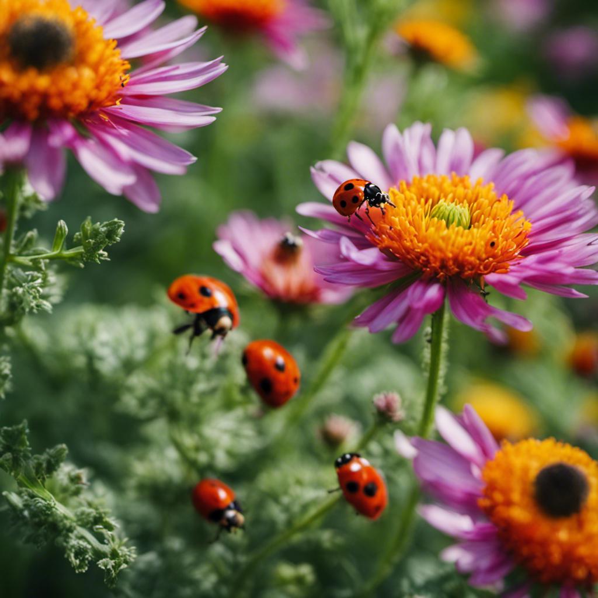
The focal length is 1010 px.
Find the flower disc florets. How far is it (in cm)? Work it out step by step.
Pixel: (449, 230)
Opposite edges: (379, 220), (527, 237)
Apparent span = sqrt((527 - 379)^2 + (237 - 220)^2) = 149 px
True span ≈ 1.6 cm
Distance from the camera = focal length * true span / apparent span = 1010 * 1.6 / 149 = 10.8 cm
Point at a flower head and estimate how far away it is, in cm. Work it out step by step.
Pixel: (277, 260)
Opposite edges: (219, 226), (346, 298)
Apparent span = sqrt((346 - 219)^2 + (298 - 226)^2) = 146 px
True span ≈ 2.0 cm
Distance from the camera = focal length * true span / apparent span = 1010 * 2.0 / 146 = 13.8 cm
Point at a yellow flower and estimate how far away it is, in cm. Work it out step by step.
Pixel: (500, 411)
Opposite edges: (465, 389), (535, 431)
Apparent span = sqrt((535 - 465)^2 + (431 - 389)^2) = 82 px
True span ≈ 1.5 cm
Distance from the camera = focal length * true span / apparent span = 1010 * 1.5 / 82 = 18.5 cm
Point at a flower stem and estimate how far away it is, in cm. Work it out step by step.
Pixel: (299, 523)
Opposite edges: (230, 595), (385, 423)
Apparent span = sqrt((385 - 230)^2 + (595 - 423)^2) = 232 px
True span ≈ 2.6 cm
Distance from the camera = focal length * true span / apparent span = 1010 * 2.6 / 232 = 11.3 cm
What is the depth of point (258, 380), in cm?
11.6
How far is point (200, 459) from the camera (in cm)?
12.5
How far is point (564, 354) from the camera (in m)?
0.183
